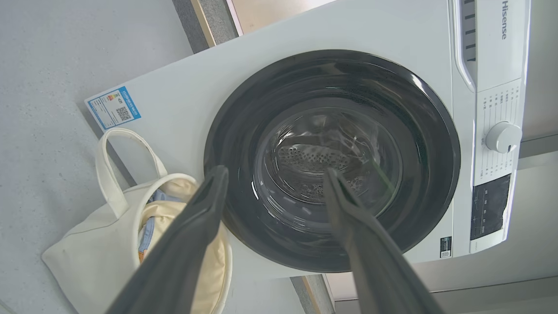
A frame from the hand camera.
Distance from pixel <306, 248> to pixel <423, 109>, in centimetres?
39 centimetres
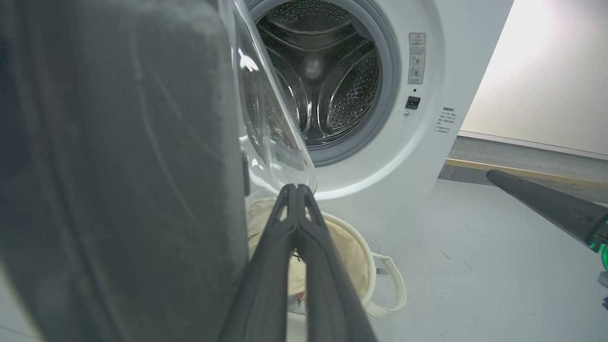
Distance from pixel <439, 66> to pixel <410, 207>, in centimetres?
30 centimetres
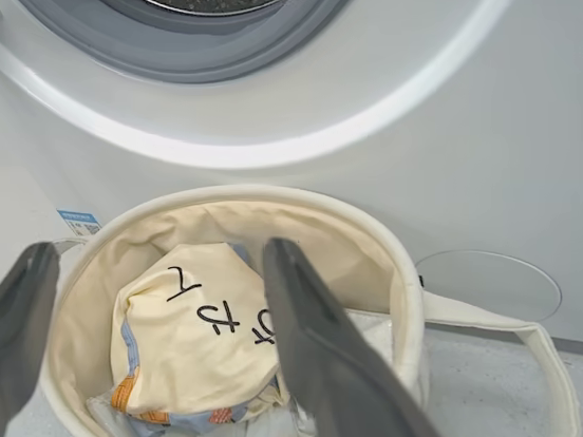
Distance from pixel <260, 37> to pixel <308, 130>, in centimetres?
9 centimetres
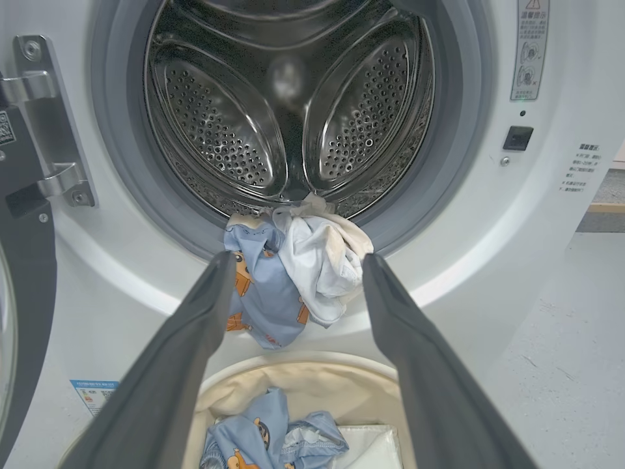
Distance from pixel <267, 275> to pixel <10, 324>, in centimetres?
20 centimetres
